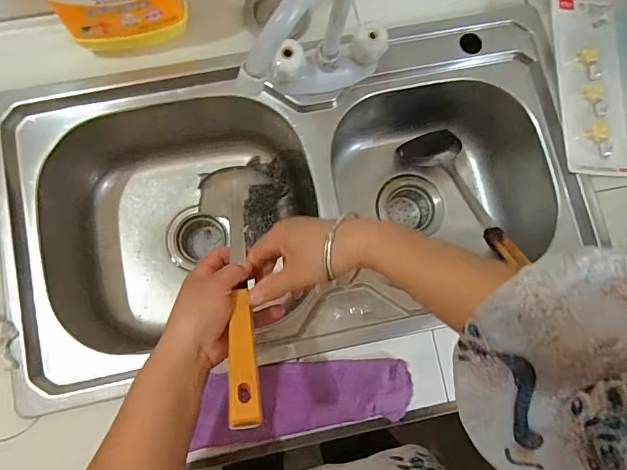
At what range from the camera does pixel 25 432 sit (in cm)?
52.5

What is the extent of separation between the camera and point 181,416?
35.0cm

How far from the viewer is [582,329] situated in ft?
1.026

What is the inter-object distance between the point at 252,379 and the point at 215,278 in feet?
0.318

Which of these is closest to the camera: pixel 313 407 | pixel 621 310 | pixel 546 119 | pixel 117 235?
pixel 621 310

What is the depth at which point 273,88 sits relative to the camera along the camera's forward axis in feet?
1.903

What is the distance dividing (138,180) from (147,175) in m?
0.017

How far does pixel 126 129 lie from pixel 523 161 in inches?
24.22

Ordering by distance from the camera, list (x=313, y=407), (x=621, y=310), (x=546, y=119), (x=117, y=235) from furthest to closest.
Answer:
(x=117, y=235) → (x=546, y=119) → (x=313, y=407) → (x=621, y=310)

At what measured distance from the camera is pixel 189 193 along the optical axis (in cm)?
74.8

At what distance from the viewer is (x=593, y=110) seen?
1.989 feet

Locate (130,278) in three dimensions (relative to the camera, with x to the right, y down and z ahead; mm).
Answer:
(-292, 70, 694)

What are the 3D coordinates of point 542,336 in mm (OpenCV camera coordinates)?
(158, 71, 318)

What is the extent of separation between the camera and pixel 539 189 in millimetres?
696

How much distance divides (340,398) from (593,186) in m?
0.418

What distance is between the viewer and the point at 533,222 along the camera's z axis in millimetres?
718

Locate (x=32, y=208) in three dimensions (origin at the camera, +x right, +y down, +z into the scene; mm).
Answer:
(-358, -34, 548)

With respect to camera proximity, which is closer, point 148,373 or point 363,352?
point 148,373

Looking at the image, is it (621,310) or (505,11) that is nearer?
(621,310)

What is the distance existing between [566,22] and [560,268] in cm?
48.3

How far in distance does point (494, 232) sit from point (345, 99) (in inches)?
10.40

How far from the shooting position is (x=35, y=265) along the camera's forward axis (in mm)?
534
